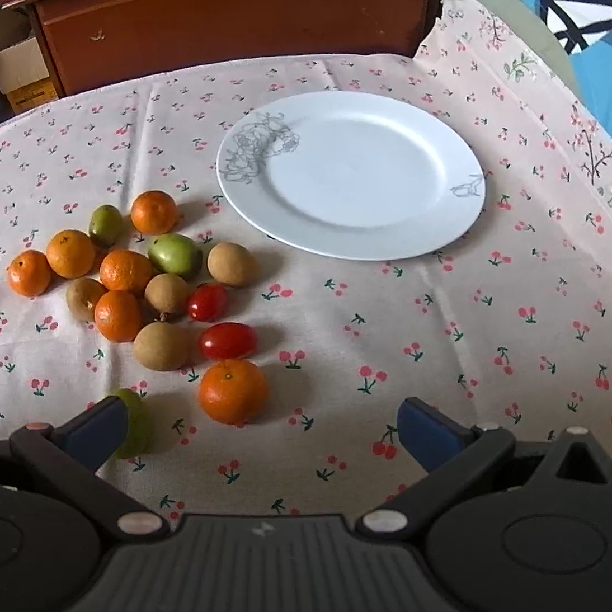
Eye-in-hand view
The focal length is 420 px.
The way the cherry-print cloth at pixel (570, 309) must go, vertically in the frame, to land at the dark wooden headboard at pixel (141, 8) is up.
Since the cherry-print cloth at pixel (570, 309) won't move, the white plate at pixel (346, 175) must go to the right in the image to meet it.
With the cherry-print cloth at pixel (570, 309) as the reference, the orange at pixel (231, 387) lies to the left in the picture.
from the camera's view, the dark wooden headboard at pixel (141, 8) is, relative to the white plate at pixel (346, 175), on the left.
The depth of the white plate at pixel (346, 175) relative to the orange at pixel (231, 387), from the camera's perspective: farther.
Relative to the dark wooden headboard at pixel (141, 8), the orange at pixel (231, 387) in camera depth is closer.
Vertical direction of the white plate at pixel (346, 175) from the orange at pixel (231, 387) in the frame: up
